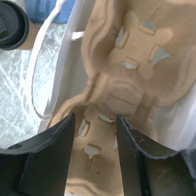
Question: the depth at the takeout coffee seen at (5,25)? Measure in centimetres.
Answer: It's roughly 29.3 centimetres from the lens.

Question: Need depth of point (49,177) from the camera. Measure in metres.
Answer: It's 0.080 metres away.

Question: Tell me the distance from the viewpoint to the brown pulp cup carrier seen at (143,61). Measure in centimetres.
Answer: Looks like 17.2 centimetres.

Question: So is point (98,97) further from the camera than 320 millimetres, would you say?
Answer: No

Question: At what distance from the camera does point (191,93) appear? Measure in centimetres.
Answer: Looks like 13.6 centimetres.

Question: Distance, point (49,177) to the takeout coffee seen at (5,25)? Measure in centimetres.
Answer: 30.9 centimetres

